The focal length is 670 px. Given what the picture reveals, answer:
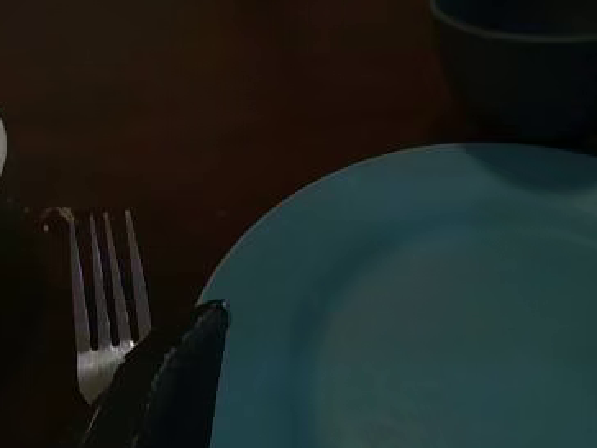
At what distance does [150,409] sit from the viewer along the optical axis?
7.7 centimetres

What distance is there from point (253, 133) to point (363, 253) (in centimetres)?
9.8

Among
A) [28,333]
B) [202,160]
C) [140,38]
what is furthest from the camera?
[140,38]

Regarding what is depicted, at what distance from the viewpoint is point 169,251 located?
0.805 feet

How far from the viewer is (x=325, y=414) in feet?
0.615

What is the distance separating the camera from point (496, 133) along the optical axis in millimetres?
291

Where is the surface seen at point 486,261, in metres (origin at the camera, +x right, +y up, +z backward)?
(0.068, -0.013, -0.233)

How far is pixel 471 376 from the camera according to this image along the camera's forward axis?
0.645ft

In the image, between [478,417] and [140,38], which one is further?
[140,38]

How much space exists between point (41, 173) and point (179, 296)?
10.2 centimetres

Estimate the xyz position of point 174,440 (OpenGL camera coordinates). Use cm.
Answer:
(-1.5, -2.6, -8.2)

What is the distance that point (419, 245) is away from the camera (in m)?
0.241

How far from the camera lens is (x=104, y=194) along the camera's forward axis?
0.276 metres

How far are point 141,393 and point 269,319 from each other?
5.13 inches

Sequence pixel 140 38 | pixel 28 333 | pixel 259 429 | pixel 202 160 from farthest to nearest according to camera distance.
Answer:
pixel 140 38 → pixel 202 160 → pixel 28 333 → pixel 259 429

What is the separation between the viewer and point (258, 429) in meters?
0.179

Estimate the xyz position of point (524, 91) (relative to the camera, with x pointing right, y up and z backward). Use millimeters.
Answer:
(92, 54, -262)

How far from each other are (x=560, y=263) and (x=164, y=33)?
27.3 cm

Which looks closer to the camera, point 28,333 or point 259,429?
point 259,429

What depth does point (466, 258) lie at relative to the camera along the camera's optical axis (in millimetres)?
235

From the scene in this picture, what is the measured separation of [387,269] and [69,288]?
10.9cm

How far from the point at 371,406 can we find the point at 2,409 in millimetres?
105

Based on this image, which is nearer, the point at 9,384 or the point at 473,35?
the point at 9,384
